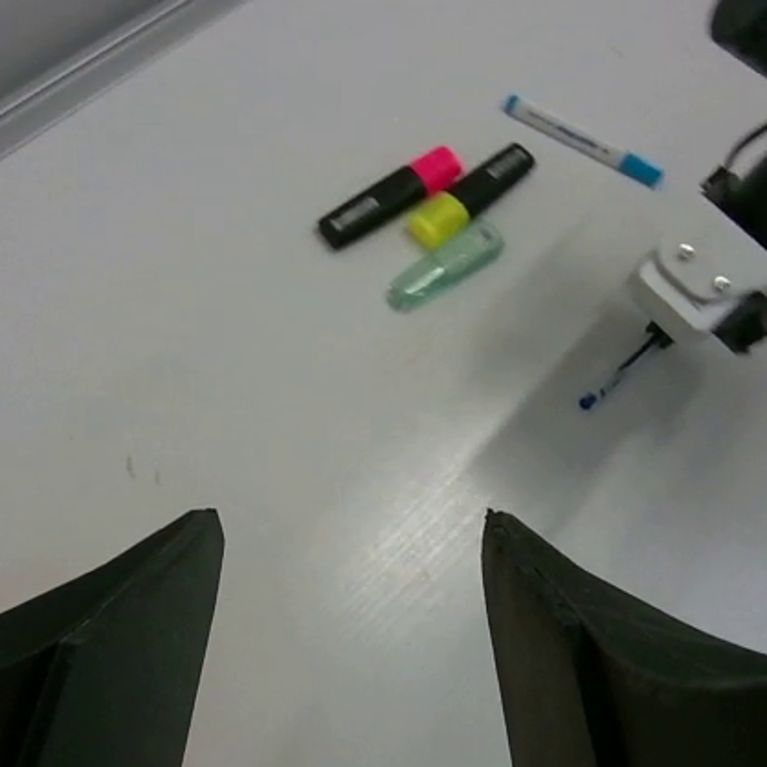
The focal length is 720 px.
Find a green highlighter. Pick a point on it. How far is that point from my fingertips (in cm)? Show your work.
Where the fingertips would meet: pixel (344, 530), depth ≈ 14.9 cm
Green highlighter: pixel (474, 248), depth ≈ 46.1 cm
Forward = object depth − fingertip depth = 46.1 − 14.9 = 31.2 cm
Right of the fingertips ≈ 6.9 cm
Down from the fingertips ≈ -14.2 cm
Straight-line distance = √(forward² + right² + down²) = √(31.2² + 6.9² + (-14.2)²) = 35.0 cm
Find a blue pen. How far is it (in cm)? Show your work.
Location: (523, 111)
Edges: (505, 102), (659, 179)
Span in the image = √((659 − 505)² + (179 − 102)²) = 172 px
True span ≈ 12.4 cm
Depth = focal length × true span ÷ span in the image = 720 × 12.4 ÷ 172 = 51.9 cm
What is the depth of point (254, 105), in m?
0.497
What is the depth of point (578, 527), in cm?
42.1
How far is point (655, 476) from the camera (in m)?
0.437
